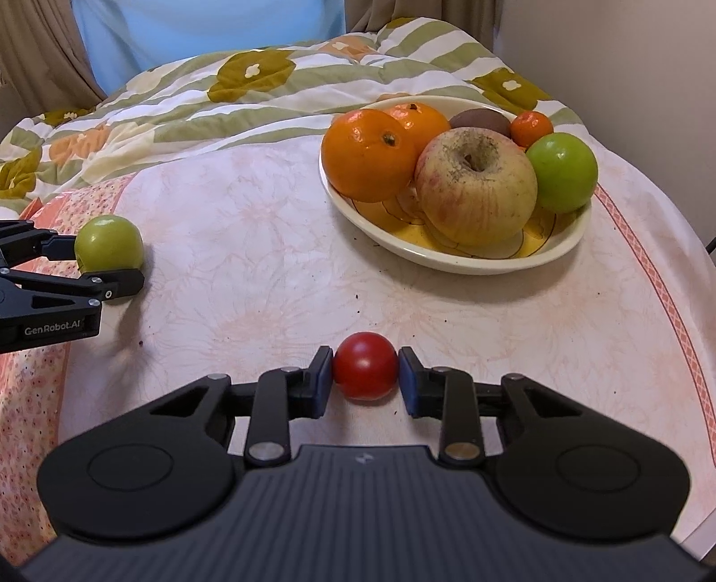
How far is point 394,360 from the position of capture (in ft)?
0.445

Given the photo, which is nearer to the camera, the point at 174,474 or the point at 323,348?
the point at 174,474

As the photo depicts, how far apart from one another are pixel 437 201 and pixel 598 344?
0.135 metres

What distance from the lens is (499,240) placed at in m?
0.175

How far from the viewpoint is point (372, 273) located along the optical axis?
20.2 centimetres

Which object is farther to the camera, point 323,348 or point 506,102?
point 506,102

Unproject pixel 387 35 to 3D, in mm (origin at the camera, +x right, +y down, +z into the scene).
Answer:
(84, -823, 931)

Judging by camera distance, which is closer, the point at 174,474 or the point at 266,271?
the point at 174,474

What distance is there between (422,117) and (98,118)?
3.904ft

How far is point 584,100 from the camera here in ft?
2.503

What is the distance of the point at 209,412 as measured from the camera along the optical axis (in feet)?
0.228

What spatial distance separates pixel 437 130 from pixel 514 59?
1.222 meters

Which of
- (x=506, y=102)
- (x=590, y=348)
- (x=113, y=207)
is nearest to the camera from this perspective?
(x=590, y=348)

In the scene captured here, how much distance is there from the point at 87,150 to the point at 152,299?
84.9 centimetres

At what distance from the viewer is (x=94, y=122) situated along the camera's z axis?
2.459 ft

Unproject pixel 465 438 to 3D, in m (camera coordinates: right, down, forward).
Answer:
(0.022, 0.034, 0.062)

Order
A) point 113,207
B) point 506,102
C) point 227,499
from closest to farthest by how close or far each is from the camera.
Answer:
1. point 227,499
2. point 113,207
3. point 506,102

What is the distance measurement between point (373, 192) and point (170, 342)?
152mm

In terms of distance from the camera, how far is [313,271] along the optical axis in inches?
8.03

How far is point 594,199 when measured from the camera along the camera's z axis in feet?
0.798

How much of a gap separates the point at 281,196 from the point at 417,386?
18.9 centimetres

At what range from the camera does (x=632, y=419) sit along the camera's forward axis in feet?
0.453

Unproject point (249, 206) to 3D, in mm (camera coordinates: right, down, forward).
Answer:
(-86, -52, 240)
